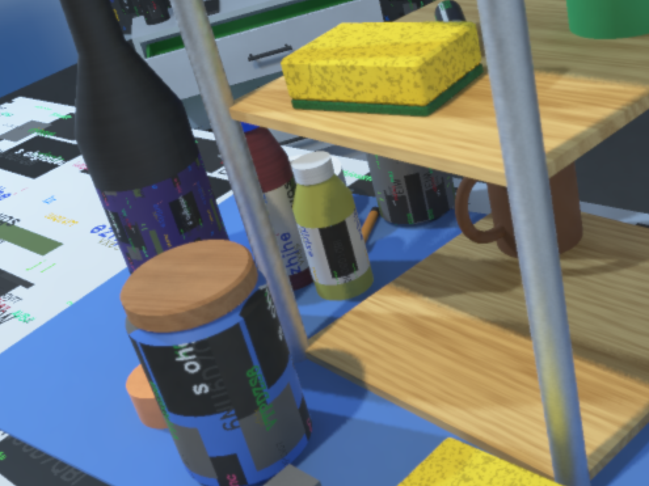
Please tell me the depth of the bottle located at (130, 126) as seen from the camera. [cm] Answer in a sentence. I'd say 61.4 centimeters.
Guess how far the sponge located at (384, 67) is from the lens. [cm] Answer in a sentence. The depth is 49.6 centimeters.
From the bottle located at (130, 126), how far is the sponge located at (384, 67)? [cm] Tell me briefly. Estimated: 19.7 centimeters.
